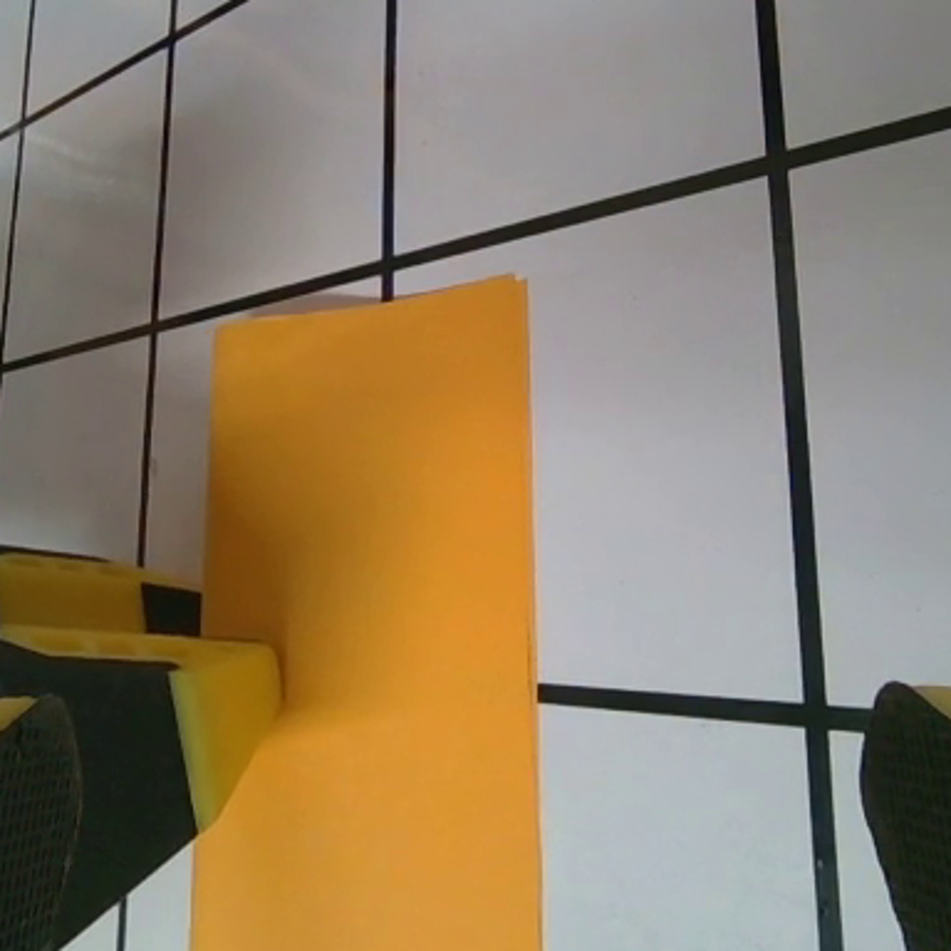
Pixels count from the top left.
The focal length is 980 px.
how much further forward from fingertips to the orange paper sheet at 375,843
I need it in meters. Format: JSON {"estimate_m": 0.084}
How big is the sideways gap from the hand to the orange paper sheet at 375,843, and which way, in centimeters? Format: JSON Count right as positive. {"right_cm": -1.9}
